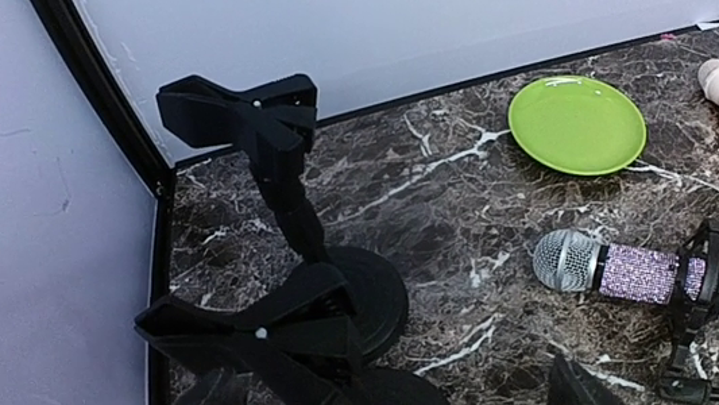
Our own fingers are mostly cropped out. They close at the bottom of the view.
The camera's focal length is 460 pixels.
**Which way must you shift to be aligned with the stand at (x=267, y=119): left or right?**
Left

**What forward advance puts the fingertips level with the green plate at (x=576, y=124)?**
37.7 cm

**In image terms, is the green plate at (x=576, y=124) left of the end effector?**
No

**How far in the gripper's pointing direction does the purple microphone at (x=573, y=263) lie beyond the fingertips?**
19.3 cm

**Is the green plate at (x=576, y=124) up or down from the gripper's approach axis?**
Down

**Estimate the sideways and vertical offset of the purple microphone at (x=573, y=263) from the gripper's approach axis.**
Right 13.7 cm and down 12.0 cm

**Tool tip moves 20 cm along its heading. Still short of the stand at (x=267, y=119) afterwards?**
No

